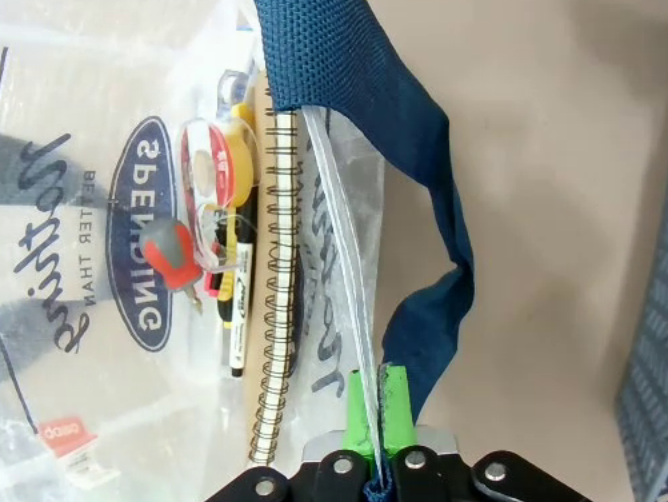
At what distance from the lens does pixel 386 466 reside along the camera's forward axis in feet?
0.331

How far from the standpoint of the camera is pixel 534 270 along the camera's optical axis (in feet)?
0.972

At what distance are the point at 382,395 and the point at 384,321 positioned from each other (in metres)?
0.201

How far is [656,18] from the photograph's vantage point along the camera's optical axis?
26.1 cm

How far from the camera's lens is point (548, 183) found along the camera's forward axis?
0.957 feet

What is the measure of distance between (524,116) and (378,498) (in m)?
0.271

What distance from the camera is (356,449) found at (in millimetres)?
106

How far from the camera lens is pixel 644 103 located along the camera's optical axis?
27.0cm

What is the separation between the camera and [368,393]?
0.118m

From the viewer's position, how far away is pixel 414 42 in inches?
12.15

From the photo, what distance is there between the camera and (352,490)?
0.293 feet

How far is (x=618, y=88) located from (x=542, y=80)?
2.14 inches

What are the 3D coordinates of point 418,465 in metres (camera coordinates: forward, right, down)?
(0.095, 0.018, 0.045)

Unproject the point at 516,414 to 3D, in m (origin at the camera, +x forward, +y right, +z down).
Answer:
(0.302, 0.126, 0.109)

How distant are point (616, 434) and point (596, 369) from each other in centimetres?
5.3

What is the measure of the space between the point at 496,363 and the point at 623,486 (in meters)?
0.143

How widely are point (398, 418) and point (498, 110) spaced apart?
0.802 feet

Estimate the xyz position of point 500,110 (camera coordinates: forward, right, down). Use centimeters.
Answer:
(29.7, 10.9, -9.3)
